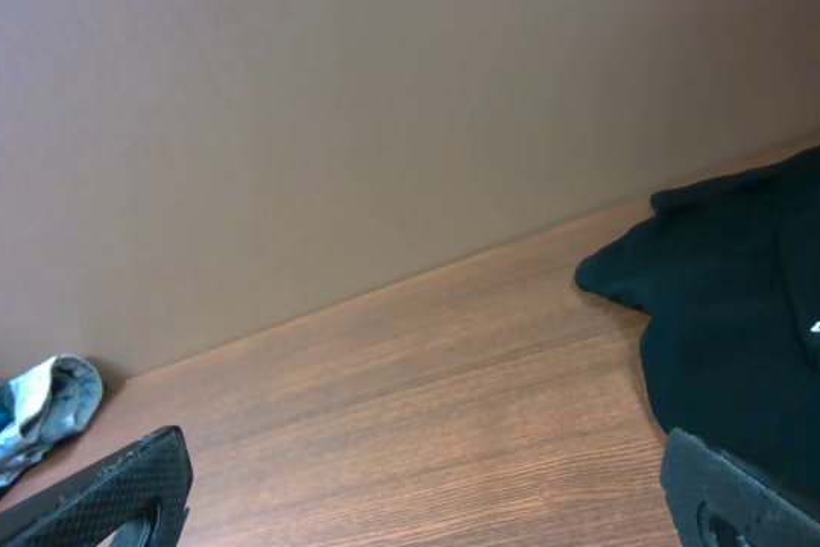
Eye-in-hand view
Left or right: which way must the jaws travel to line up with the dark cloth at (770, 268)?
The answer is right.
5 inches forward along the gripper axis — would that still leave it short of the dark cloth at (770, 268)? True or false?
True
